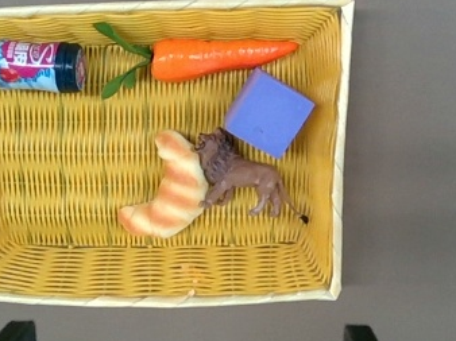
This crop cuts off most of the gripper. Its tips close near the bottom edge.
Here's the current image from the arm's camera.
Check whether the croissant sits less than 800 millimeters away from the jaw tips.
Yes.

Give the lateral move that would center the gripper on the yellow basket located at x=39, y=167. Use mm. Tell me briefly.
For the yellow basket: 187 millimeters to the left.

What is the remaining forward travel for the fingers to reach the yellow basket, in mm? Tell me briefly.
Around 392 millimeters to go.

